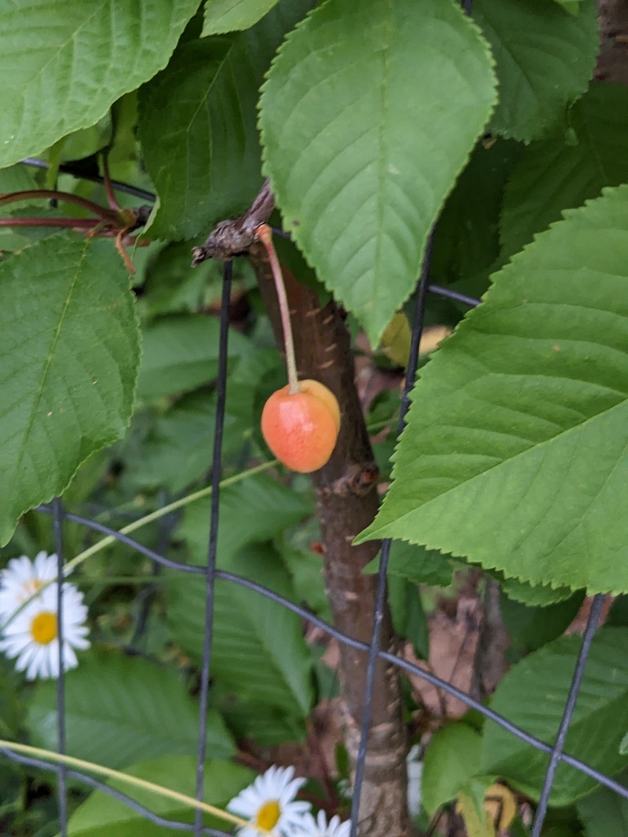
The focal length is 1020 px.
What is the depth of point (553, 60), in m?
0.22
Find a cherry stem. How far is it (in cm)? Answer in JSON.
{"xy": [283, 305], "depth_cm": 22.2}
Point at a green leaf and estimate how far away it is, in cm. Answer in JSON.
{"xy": [123, 712], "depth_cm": 43.4}
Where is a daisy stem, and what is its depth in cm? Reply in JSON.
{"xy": [164, 511], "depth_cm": 34.3}
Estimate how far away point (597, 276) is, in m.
0.20
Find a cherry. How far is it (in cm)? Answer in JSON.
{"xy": [301, 425], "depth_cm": 22.9}
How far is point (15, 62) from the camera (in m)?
0.21
